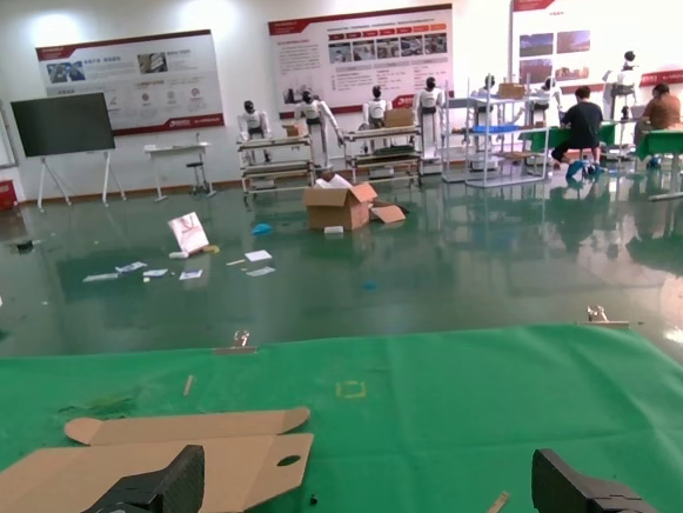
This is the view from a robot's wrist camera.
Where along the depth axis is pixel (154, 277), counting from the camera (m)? 3.696 meters
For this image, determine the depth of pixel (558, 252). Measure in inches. 143.0 inches
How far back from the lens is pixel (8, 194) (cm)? 652.6 centimeters
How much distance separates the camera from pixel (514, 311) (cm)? 270.1 centimeters
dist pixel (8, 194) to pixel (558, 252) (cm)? 715.0 centimeters
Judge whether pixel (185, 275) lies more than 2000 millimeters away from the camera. Yes
